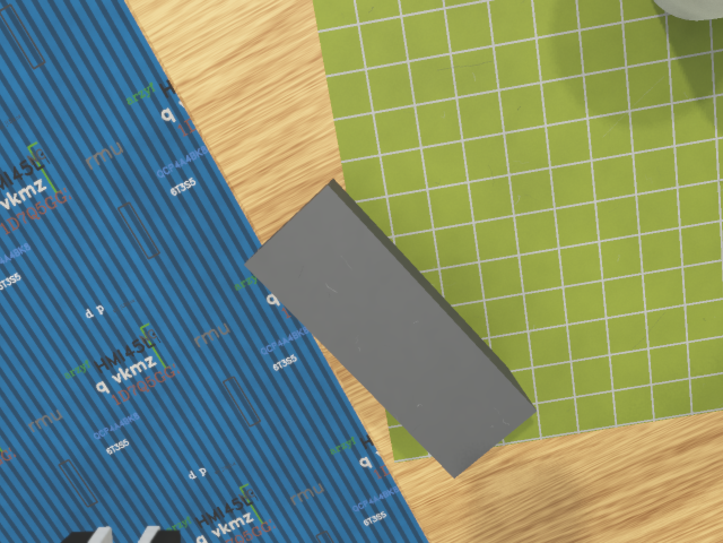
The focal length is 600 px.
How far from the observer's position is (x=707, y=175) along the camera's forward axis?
292 mm

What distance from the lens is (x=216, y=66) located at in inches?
11.04

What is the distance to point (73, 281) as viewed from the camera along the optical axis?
108.3 centimetres

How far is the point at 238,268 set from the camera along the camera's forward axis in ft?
3.542

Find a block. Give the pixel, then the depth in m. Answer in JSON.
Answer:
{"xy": [391, 329], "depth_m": 0.253}

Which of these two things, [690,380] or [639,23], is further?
[690,380]

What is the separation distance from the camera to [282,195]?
0.961ft

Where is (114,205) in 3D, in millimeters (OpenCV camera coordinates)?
(-433, -116, 1055)

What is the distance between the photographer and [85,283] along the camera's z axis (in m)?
1.084

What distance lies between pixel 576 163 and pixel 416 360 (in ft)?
0.411

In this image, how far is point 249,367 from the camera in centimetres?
111.8

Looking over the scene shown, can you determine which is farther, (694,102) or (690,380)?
(690,380)

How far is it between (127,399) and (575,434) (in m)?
0.993

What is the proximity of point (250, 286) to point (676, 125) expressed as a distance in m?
0.879

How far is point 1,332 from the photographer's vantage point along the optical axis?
1.101 m

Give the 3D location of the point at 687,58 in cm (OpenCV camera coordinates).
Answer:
(15.2, -9.9, 28.1)

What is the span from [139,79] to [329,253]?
2.963 ft
